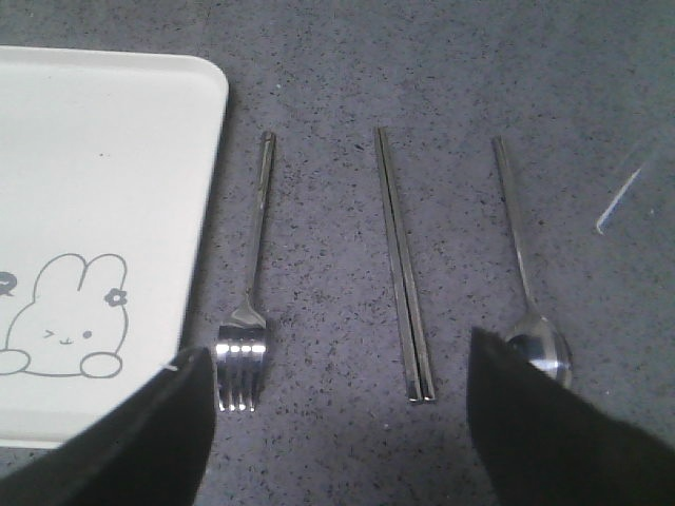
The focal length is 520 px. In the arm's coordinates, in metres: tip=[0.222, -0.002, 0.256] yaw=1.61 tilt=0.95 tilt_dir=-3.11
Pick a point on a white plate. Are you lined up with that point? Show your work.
White plate: pixel (111, 134)
Going straight down, the gripper lands at: (349, 490)
Gap right in the picture ≈ -0.152 m
Gap up in the picture ≈ 0.216 m
Picture right, in the arm's axes = (cos(yaw), sin(yaw)) = (cos(1.61), sin(1.61)) = (-0.039, 0.999)
Picture up, in the arm's axes = (-sin(yaw), cos(yaw)) = (-0.999, -0.039)
Move = gap right × picture right + gap up × picture up = -0.152 × (-0.039, 0.999) + 0.216 × (-0.999, -0.039) = (-0.210, -0.160) m
Target = tip + move = (0.222, -0.002) + (-0.210, -0.160) = (0.012, -0.162) m
Distance to move = √((-0.210)² + (-0.160)²) = 0.264 m
Lined up (within 0.02 m)? 0.264 ≥ 0.02, so no
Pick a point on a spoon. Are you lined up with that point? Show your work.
Spoon: pixel (533, 336)
Going straight down, the gripper lands at: (349, 490)
Gap right in the picture ≈ 0.102 m
Gap up in the picture ≈ 0.074 m
Picture right, in the arm's axes = (cos(yaw), sin(yaw)) = (cos(1.61), sin(1.61)) = (-0.039, 0.999)
Picture up, in the arm's axes = (-sin(yaw), cos(yaw)) = (-0.999, -0.039)
Move = gap right × picture right + gap up × picture up = 0.102 × (-0.039, 0.999) + 0.074 × (-0.999, -0.039) = (-0.078, 0.099) m
Target = tip + move = (0.222, -0.002) + (-0.078, 0.099) = (0.144, 0.097) m
Distance to move = √((-0.078)² + 0.099²) = 0.126 m
Lined up (within 0.02 m)? 0.126 ≥ 0.02, so no
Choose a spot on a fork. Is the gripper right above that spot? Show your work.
Fork: pixel (245, 332)
Going straight down, the gripper lands at: (349, 490)
Gap right in the picture ≈ -0.053 m
Gap up in the picture ≈ 0.076 m
Picture right, in the arm's axes = (cos(yaw), sin(yaw)) = (cos(1.61), sin(1.61)) = (-0.039, 0.999)
Picture up, in the arm's axes = (-sin(yaw), cos(yaw)) = (-0.999, -0.039)
Move = gap right × picture right + gap up × picture up = -0.053 × (-0.039, 0.999) + 0.076 × (-0.999, -0.039) = (-0.074, -0.056) m
Target = tip + move = (0.222, -0.002) + (-0.074, -0.056) = (0.148, -0.058) m
Distance to move = √((-0.074)² + (-0.056)²) = 0.093 m
Lined up (within 0.02 m)? 0.093 ≥ 0.02, so no
